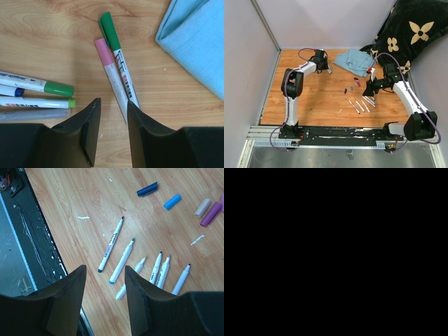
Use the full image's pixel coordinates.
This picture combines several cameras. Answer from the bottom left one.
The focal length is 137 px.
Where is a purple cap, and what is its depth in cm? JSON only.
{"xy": [210, 216], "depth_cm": 22.7}
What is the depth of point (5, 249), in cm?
45.2
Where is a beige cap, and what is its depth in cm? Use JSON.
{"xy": [203, 208], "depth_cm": 23.1}
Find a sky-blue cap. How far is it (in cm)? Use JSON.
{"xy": [172, 201], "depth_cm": 25.0}
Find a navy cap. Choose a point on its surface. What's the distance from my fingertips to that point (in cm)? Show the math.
Where the fingertips would meet: pixel (105, 268), depth ~ 14.9 cm
Navy cap: pixel (146, 189), depth ~ 26.7 cm
Ahead = object depth - fingertip depth = 26.7 - 14.9 = 11.8 cm
Right of the fingertips ~ 7.8 cm
Down from the fingertips ~ -14.0 cm
Distance = sqrt(ahead**2 + right**2 + down**2) = sqrt(11.8**2 + 7.8**2 + (-14.0)**2) = 19.9 cm
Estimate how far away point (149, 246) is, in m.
0.276
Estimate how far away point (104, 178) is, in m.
0.313
